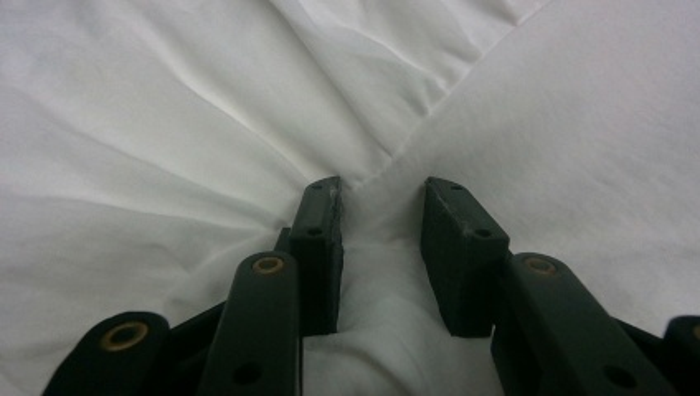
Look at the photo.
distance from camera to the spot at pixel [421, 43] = 136 millimeters
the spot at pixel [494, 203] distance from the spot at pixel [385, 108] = 49 millimeters
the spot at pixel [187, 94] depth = 134 millimeters
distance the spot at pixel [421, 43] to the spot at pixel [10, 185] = 145 millimeters
